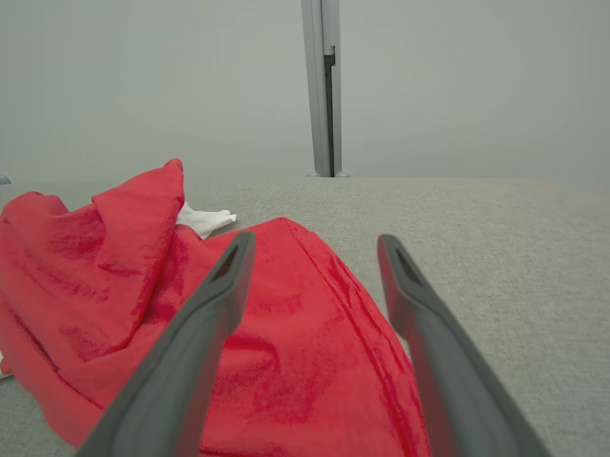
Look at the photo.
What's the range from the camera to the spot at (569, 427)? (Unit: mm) 142 mm.
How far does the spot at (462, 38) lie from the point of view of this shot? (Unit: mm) 520 mm.
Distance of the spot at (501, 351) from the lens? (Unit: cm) 18 cm.
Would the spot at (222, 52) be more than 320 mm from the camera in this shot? Yes.
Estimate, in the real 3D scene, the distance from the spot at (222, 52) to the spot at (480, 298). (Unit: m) 0.64 m.
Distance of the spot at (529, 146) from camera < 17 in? No.
